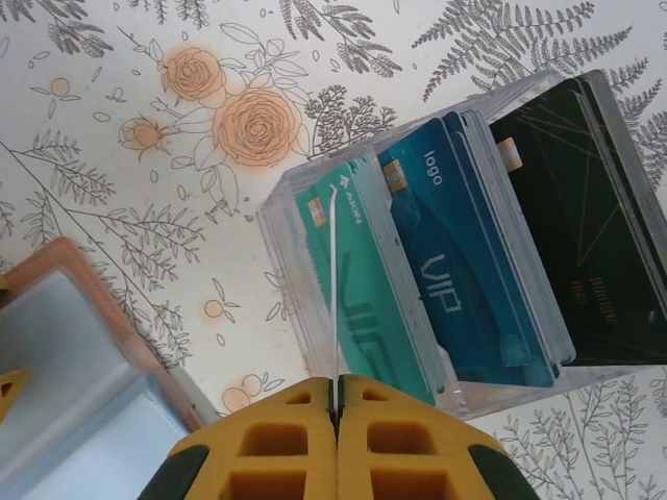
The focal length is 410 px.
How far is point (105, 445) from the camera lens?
17.8 cm

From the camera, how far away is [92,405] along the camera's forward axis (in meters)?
0.180

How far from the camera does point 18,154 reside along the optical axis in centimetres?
19.6

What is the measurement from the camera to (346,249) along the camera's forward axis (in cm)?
15.5

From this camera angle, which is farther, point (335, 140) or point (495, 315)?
point (335, 140)

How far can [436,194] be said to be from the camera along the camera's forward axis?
0.465 feet

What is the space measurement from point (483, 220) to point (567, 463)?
0.134 m

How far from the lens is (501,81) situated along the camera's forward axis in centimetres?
20.2

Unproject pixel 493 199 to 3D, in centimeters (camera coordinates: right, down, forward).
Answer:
(5.1, -1.6, 13.0)

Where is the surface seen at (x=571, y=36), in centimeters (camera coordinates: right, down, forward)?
(11.9, -10.7, 20.5)

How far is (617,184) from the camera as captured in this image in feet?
0.394

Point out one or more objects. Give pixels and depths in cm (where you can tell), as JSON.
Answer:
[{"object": "clear box", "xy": [281, 240]}, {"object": "black card", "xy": [584, 208], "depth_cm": 12.7}, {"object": "blue card", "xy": [448, 260], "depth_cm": 14.3}, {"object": "thin card", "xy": [377, 281], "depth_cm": 14.7}, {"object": "teal card", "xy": [360, 292], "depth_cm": 15.4}]

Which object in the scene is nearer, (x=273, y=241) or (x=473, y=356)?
(x=473, y=356)

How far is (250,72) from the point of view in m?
0.201

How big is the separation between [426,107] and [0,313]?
0.223m

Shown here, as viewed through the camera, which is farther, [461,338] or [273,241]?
[273,241]

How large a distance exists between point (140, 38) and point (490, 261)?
0.196m

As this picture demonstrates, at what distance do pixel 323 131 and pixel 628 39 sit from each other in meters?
0.161
